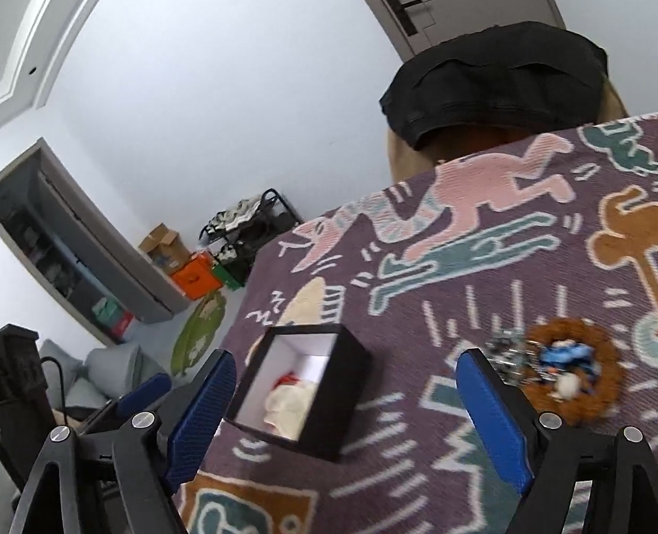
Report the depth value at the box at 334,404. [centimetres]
25.9
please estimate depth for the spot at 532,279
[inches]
10.5
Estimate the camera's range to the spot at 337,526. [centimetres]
20.2
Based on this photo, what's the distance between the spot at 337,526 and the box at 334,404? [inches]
4.3
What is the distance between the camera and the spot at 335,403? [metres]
0.262
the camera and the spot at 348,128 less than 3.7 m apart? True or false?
True
